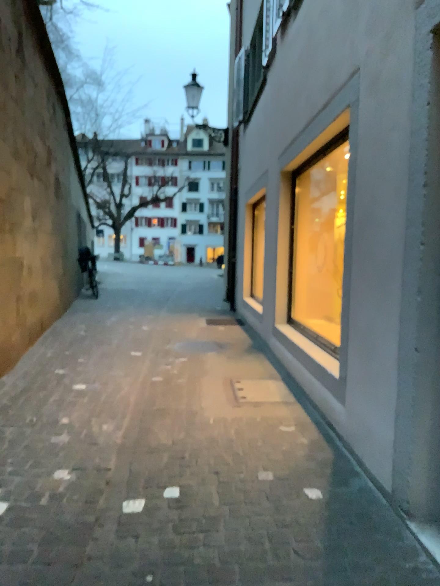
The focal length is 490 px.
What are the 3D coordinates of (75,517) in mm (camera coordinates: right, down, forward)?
(-642, 1034, 2209)

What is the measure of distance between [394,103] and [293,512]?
1.94 m

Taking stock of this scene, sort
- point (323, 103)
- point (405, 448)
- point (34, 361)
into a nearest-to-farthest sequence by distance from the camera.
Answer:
point (405, 448)
point (323, 103)
point (34, 361)

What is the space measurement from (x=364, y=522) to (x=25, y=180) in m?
4.36

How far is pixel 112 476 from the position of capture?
8.52ft

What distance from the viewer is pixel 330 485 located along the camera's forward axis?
2467 mm

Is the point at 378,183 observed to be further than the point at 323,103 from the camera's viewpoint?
No

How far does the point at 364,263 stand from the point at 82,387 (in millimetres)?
2536

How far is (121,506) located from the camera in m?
2.31

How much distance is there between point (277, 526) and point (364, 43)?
2.47 metres

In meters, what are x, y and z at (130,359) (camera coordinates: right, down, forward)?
(-0.88, 0.72, 4.90)

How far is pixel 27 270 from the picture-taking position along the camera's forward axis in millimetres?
4977

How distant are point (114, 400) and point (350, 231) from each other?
7.10 ft

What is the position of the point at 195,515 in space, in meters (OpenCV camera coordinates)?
(-0.11, 1.03, 2.23)

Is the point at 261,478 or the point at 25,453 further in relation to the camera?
the point at 25,453

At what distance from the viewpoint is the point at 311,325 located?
4.61 meters

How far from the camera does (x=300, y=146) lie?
4.26m

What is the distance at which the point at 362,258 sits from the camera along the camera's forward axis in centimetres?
270

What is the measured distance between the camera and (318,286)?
177 inches

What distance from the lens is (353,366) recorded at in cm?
281

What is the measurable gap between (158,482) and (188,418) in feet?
2.97

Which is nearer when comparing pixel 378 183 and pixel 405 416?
pixel 405 416

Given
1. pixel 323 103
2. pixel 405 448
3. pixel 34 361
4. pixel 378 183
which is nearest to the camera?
pixel 405 448
